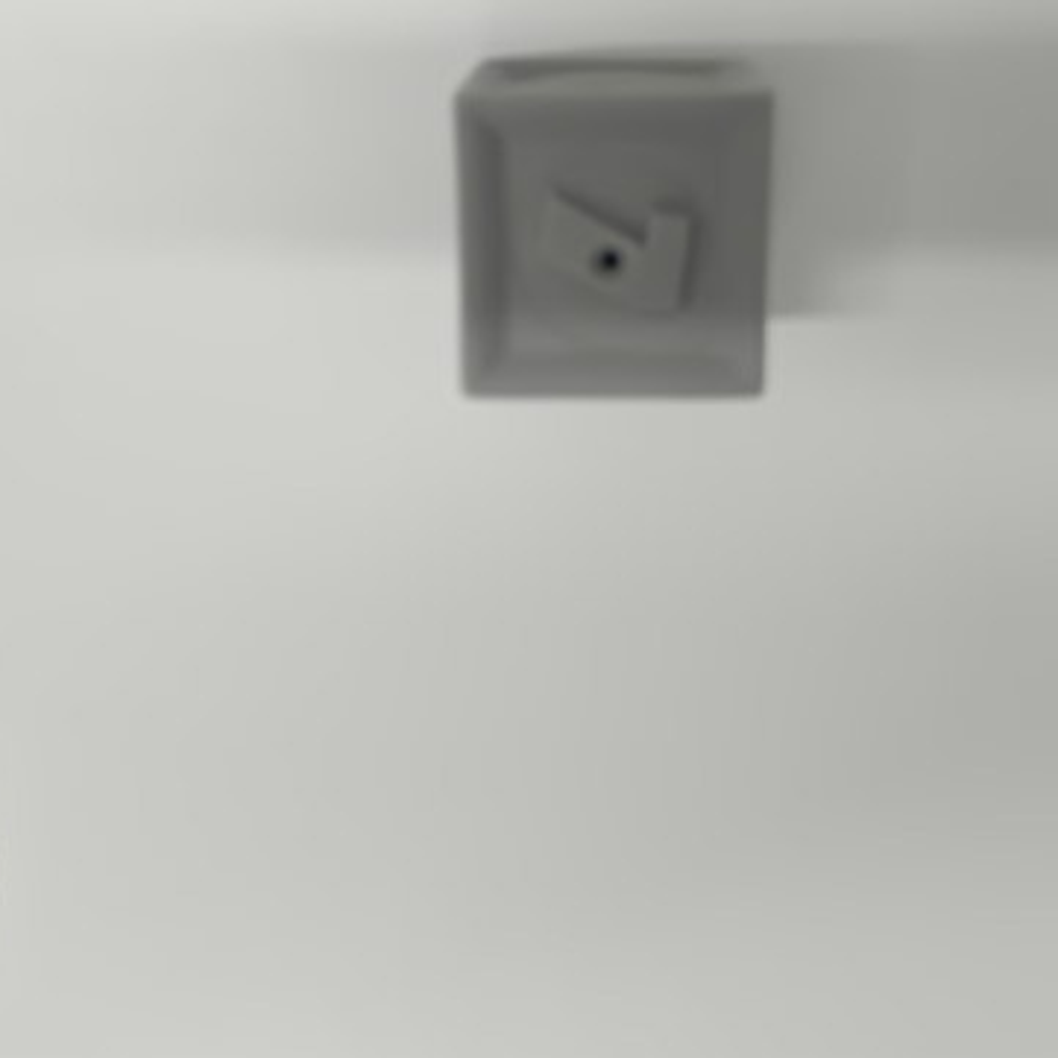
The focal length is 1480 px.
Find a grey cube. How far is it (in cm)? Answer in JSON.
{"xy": [611, 168], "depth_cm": 25.4}
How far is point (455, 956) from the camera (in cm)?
36.2
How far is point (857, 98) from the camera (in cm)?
30.1
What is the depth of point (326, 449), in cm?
32.5
